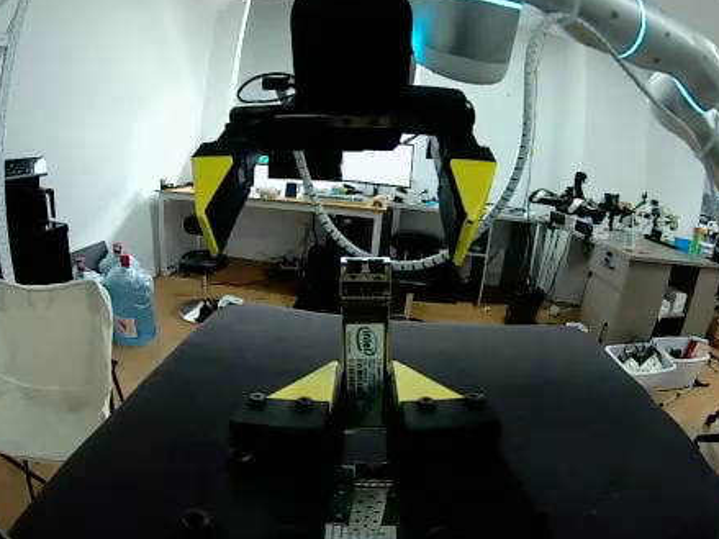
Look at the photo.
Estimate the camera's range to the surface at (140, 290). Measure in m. Roughly 1.58 metres.
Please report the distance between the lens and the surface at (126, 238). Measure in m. The camera is 2.16 metres from the surface at (126, 238).
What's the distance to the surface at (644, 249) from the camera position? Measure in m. Somewhere near 1.49 metres.
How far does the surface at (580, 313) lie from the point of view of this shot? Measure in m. Roughly 1.82 metres from the viewpoint.
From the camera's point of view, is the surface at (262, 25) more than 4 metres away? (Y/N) N
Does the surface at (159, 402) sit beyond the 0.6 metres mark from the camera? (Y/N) N
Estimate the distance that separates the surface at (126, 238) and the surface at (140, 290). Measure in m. My estimate is 0.88 metres.
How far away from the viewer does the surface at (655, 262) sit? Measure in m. Its depth is about 1.37 metres.
